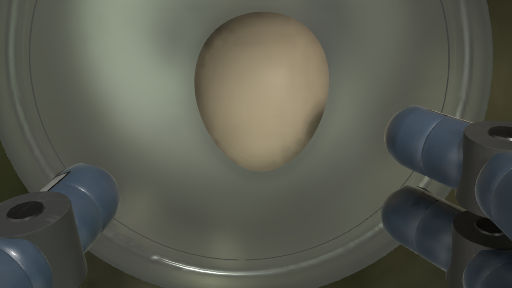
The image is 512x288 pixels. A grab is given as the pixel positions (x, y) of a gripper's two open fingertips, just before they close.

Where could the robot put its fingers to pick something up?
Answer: [[167, 99], [355, 88]]

